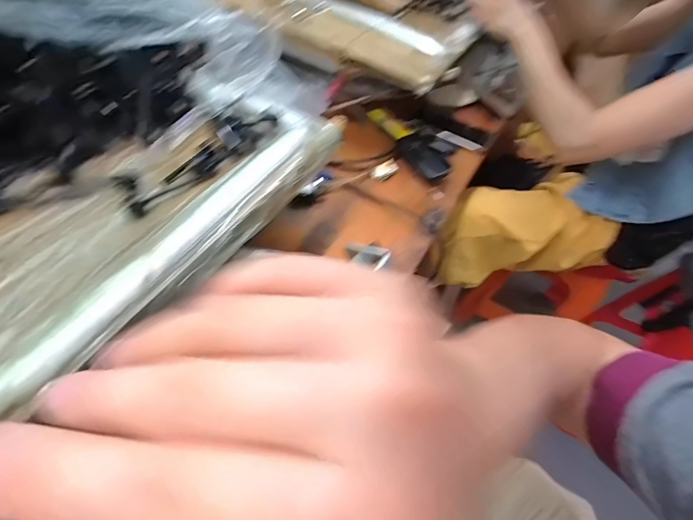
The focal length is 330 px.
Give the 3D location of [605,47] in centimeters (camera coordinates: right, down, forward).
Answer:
(64.5, -52.9, 82.7)

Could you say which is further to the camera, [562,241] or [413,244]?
[562,241]

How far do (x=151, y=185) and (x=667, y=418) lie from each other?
0.401 m

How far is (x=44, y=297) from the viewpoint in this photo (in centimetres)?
22.9

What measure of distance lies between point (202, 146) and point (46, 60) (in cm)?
14.4

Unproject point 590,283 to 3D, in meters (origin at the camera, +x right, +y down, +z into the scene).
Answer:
(0.640, 0.062, 0.871)

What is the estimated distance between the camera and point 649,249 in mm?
682

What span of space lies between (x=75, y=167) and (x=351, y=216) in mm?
317

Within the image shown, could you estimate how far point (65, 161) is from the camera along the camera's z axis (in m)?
0.299

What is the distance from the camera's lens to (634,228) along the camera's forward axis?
2.148ft

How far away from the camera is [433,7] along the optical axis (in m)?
0.696

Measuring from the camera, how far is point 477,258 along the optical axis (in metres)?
0.708

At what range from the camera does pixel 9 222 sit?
0.860ft

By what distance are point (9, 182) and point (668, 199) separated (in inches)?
37.88

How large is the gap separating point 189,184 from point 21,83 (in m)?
0.157

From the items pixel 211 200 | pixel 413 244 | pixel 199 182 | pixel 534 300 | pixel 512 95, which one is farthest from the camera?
pixel 534 300

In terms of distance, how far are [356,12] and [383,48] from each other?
121 mm

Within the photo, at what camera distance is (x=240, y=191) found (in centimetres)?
28.8

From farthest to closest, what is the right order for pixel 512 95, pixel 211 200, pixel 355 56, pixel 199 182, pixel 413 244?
pixel 512 95 > pixel 355 56 > pixel 413 244 > pixel 199 182 > pixel 211 200

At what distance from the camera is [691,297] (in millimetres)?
767

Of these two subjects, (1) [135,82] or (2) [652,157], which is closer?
(1) [135,82]

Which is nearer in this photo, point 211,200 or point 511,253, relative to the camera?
point 211,200

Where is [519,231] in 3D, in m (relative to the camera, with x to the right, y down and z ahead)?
(0.343, -0.057, 0.659)
